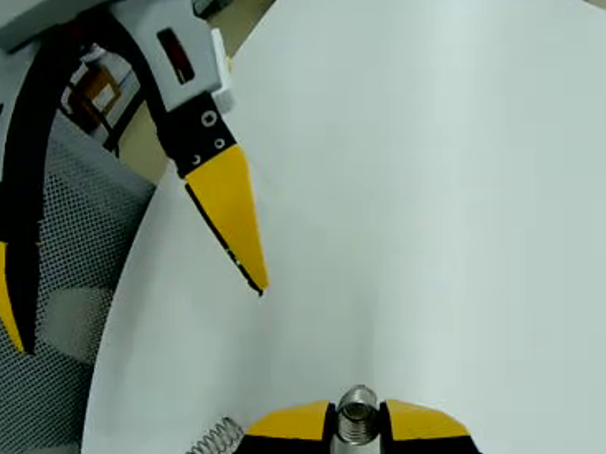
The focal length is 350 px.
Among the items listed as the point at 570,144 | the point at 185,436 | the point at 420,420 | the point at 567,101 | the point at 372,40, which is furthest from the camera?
the point at 372,40

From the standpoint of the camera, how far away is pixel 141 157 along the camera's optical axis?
143.5cm

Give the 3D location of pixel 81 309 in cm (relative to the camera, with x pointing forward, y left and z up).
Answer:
(25.6, 19.8, -6.8)

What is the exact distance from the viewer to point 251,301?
0.228 m

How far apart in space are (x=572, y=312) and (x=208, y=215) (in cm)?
23.4

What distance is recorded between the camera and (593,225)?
0.205 m

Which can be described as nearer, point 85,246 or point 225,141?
point 225,141

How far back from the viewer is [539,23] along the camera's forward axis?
328mm

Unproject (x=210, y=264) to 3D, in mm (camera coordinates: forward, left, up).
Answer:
(246, 67, -27)

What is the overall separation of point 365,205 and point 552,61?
29.8cm

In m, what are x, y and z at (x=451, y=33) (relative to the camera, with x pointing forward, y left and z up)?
(0.326, -0.159, 0.224)

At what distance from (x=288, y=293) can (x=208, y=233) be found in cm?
7.9

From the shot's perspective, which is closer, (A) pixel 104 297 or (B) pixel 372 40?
(A) pixel 104 297

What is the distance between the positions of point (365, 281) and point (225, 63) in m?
0.157

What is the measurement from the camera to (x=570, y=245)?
20.3cm

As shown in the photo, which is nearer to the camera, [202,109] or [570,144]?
[202,109]

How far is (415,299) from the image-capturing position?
0.210 meters

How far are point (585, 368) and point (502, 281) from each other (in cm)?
9.1

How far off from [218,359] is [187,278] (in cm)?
6.4

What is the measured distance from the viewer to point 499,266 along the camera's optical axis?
208 mm

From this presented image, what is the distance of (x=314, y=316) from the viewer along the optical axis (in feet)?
0.712

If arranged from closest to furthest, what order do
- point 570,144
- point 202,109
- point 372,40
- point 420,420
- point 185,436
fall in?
point 420,420, point 202,109, point 185,436, point 570,144, point 372,40

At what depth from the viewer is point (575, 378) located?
162mm
